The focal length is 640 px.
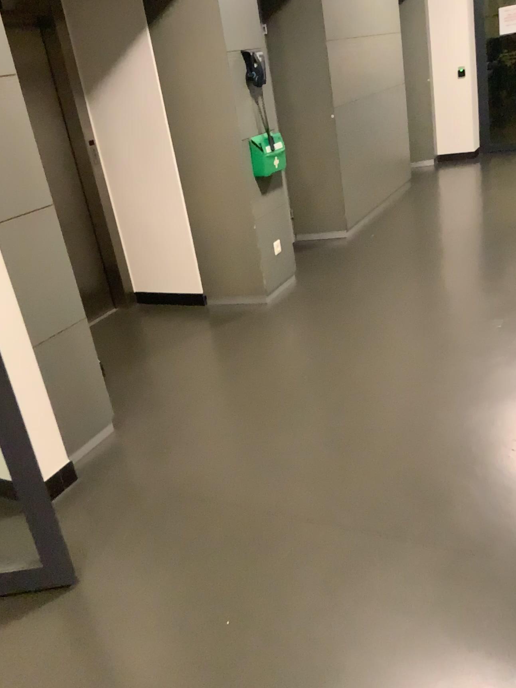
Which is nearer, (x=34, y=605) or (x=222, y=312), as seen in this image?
(x=34, y=605)

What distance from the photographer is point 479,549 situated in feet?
6.45

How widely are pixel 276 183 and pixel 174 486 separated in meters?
2.54

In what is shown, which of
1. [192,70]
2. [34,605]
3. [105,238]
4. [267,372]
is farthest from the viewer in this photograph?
[105,238]

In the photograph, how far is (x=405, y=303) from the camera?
396 cm

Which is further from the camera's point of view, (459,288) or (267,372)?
(459,288)

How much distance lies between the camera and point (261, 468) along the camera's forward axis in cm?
256

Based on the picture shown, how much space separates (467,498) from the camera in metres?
2.19

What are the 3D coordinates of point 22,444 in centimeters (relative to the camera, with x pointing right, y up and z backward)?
(-71, -30, -194)

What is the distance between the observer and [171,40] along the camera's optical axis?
3.87 metres

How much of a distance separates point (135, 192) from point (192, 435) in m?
2.19

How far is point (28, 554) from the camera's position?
225 cm

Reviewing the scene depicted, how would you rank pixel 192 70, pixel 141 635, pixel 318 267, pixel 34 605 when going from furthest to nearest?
pixel 318 267 → pixel 192 70 → pixel 34 605 → pixel 141 635

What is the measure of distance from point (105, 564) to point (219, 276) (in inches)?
100

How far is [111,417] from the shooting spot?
3151 mm

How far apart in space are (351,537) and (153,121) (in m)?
3.02

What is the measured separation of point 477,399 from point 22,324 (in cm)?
193

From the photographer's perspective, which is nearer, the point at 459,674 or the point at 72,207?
the point at 459,674

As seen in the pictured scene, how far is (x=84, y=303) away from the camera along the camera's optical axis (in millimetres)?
4630

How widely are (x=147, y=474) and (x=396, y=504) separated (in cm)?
103

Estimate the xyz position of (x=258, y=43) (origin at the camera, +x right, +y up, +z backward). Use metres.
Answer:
(0.00, 1.95, -4.09)

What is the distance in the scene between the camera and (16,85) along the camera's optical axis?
236 cm

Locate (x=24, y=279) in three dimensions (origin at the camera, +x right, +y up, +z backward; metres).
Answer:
(-0.93, 0.26, -2.55)
